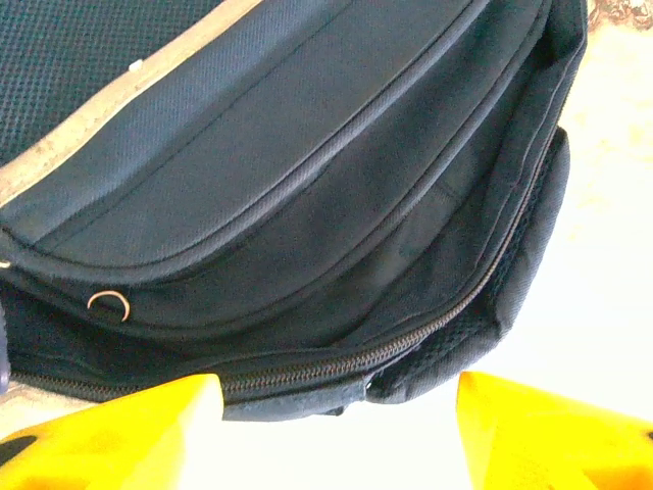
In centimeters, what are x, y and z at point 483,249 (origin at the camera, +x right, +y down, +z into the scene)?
(5.5, 0.1, 14.5)

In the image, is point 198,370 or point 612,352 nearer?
point 198,370

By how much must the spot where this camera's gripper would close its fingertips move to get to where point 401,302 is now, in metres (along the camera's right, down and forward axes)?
(0.024, -0.014, 0.055)

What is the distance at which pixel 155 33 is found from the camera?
124mm

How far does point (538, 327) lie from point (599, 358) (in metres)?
0.044

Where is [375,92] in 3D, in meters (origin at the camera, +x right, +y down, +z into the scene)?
(0.015, -0.050, 0.130)

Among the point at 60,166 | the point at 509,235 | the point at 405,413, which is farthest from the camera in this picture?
the point at 405,413

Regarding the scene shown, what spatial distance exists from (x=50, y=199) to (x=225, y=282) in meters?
0.056

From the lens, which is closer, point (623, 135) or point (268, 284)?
point (268, 284)

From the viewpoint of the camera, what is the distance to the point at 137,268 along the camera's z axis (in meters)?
0.114

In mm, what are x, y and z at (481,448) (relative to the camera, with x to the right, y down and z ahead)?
(30, 40, 79)

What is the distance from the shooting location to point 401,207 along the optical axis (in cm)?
15.0

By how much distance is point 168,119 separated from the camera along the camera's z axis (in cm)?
11.7

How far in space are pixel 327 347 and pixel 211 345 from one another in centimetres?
3.9

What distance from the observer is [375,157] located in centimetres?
15.5

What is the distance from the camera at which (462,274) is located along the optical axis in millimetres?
145

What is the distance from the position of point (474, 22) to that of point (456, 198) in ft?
0.235

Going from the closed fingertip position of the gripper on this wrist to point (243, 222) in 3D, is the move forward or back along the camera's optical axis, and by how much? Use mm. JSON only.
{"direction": "forward", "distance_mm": 28}

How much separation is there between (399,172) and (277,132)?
0.051 meters

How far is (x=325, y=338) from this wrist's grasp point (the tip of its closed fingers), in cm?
5.2

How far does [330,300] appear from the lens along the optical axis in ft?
0.481

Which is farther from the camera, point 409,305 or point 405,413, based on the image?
point 405,413

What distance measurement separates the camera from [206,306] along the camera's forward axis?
5.34 inches

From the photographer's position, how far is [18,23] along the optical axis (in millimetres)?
117

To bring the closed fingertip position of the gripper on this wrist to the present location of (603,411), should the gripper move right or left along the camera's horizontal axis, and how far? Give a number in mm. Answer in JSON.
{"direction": "right", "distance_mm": 46}

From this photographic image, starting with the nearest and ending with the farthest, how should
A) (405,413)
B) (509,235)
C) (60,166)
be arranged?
(60,166) < (509,235) < (405,413)

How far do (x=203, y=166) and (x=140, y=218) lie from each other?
0.024m
